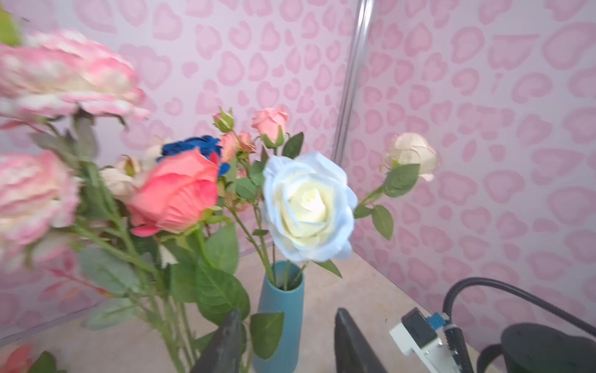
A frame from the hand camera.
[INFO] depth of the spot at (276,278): 44.8 cm.
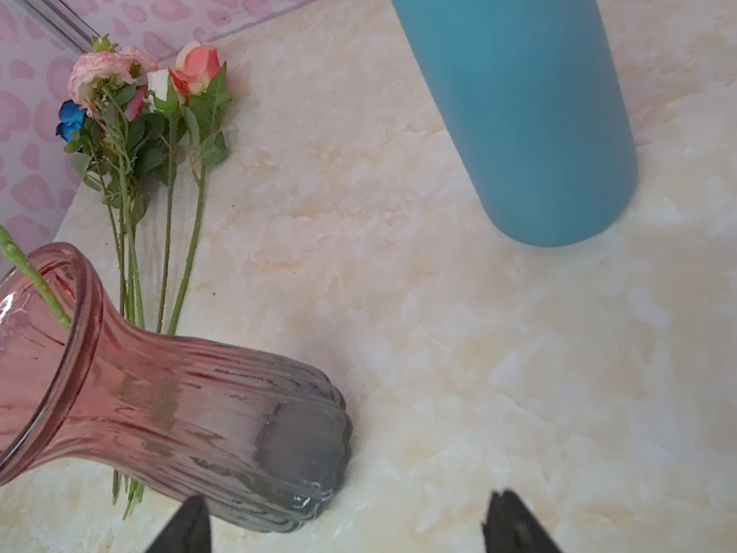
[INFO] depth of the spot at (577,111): 24.4 cm.
